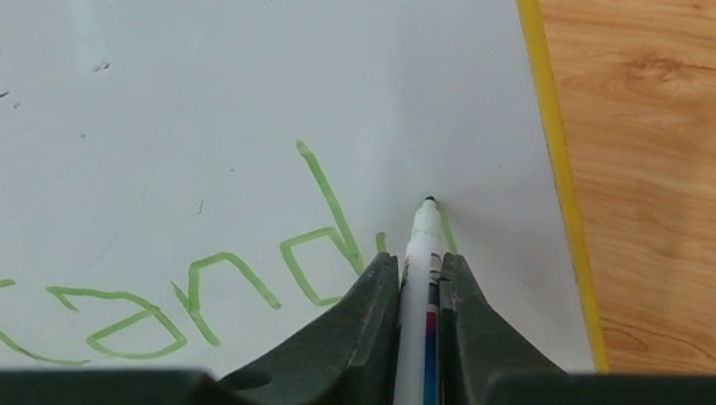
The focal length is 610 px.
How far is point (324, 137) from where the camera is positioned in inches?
7.50

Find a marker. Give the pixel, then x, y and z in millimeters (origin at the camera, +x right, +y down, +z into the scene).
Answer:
(424, 228), at (19, 7, 173)

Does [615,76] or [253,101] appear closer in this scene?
[253,101]

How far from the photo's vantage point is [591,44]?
379 mm

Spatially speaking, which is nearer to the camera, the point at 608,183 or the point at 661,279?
the point at 661,279

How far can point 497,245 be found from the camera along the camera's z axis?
0.213m

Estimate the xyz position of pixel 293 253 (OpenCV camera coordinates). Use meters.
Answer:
(-0.021, 0.017, 0.212)

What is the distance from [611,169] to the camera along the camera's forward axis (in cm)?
34.2

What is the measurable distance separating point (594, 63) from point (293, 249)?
0.855 ft

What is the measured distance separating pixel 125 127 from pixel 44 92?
22 millimetres

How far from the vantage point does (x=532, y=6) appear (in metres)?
0.175

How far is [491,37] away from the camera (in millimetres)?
177

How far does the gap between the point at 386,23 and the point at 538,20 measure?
0.153 feet

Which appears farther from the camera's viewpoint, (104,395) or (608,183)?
(608,183)

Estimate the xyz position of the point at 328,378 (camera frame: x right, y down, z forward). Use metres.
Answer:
(-0.003, 0.022, 0.077)

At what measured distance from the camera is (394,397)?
0.107 metres

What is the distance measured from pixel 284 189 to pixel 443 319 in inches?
4.13

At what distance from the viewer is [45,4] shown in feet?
0.549
